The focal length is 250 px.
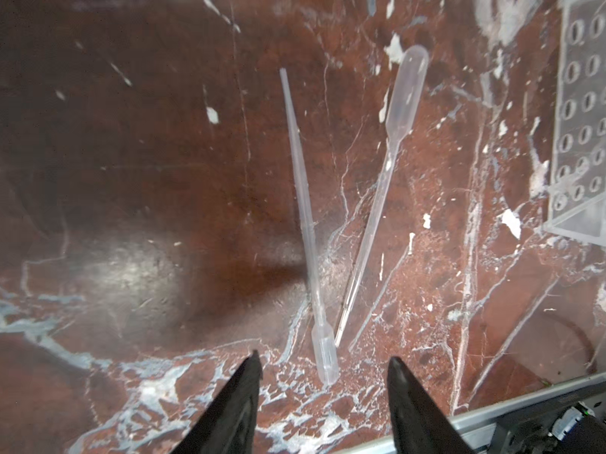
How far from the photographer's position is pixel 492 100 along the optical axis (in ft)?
0.43

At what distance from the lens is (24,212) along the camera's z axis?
9.1cm

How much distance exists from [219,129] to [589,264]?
308 mm

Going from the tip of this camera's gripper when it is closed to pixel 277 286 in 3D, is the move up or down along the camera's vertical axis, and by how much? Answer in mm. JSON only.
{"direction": "up", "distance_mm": 24}

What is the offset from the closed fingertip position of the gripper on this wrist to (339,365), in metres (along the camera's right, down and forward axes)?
(0.015, 0.025, 0.054)

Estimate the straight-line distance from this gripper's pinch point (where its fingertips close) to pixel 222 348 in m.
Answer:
0.05

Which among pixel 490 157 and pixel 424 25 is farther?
pixel 490 157

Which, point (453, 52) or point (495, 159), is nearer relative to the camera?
point (453, 52)

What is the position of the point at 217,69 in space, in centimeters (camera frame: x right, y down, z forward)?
(-3.1, -5.4, 9.5)

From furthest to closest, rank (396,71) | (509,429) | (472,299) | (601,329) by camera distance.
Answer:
(601,329) > (509,429) > (472,299) > (396,71)

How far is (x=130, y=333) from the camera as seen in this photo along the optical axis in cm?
11.1

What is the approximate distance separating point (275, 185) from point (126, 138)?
0.178 ft

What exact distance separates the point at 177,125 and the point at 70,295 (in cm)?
7.1

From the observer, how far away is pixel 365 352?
0.15 metres

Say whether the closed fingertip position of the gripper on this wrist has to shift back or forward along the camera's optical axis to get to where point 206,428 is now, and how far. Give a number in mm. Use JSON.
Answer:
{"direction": "back", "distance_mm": 29}

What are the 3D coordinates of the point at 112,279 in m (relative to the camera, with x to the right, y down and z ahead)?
(-0.072, 0.019, 0.104)

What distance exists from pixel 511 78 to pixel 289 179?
0.14 meters

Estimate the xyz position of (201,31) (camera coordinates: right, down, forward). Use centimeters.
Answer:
(-3.5, -6.4, 9.1)

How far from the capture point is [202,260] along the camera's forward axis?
4.37 inches

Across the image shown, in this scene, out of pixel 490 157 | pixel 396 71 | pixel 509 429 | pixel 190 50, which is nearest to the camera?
pixel 190 50

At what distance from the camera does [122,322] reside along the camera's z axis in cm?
10.9

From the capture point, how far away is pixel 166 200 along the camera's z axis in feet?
0.33

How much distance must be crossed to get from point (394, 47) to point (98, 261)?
14.6 cm

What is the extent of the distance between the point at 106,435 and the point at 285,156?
0.454 feet

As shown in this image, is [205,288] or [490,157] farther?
[490,157]

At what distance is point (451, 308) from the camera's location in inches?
6.47

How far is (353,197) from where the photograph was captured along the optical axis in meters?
0.12
